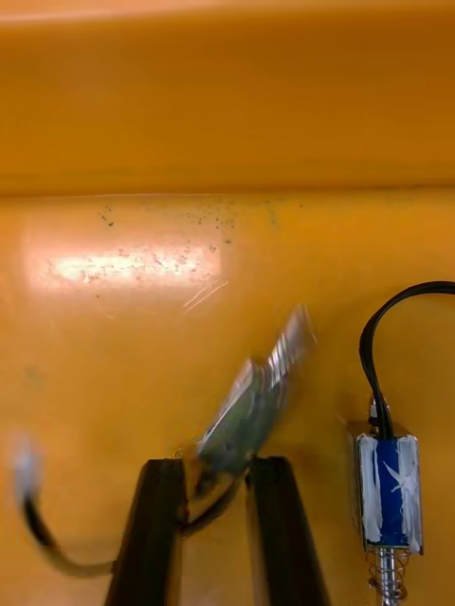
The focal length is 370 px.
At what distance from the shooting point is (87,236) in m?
0.120

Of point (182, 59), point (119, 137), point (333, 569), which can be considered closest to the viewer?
point (182, 59)

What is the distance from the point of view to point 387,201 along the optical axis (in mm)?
112

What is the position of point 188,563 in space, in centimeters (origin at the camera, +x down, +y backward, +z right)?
(8.2, -11.2, -0.9)

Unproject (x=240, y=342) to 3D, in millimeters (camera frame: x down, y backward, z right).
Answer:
(15, -114, 7)

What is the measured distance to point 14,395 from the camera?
119mm

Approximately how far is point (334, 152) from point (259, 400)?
7.2 centimetres

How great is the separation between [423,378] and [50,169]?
12.2 cm

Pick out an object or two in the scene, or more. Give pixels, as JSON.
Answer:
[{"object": "black cable", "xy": [219, 505]}]

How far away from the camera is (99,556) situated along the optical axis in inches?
4.51

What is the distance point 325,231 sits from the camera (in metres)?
0.114

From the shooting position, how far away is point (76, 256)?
0.120 m

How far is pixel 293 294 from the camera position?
11.4cm

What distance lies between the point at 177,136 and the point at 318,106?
0.031 meters

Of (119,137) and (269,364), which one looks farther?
(269,364)

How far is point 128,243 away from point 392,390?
9.2cm

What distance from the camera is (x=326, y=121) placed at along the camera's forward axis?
0.077 m

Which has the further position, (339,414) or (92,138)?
(339,414)
